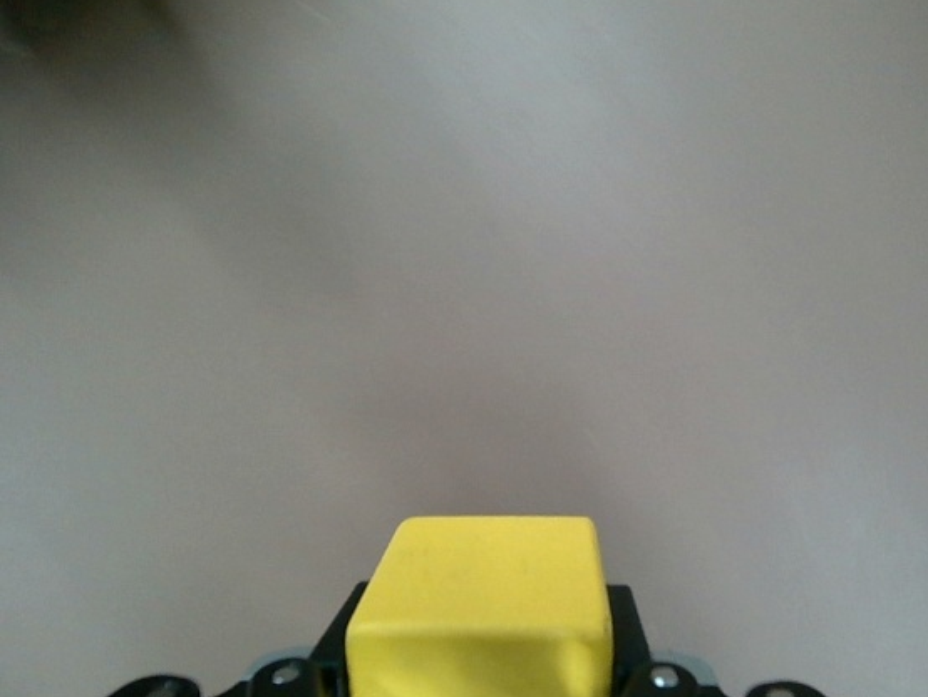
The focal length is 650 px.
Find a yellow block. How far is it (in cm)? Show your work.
Position in the image: (478, 634)
Opposite edges: (347, 650), (612, 650)
Apparent span = 612 − 347 = 265 px
Actual span ≈ 5.0 cm
Distance = focal length × actual span ÷ apparent span = 650 × 5.0 ÷ 265 = 12.3 cm
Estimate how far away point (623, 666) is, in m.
0.120
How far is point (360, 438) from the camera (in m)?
0.386
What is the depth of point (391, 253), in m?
0.366
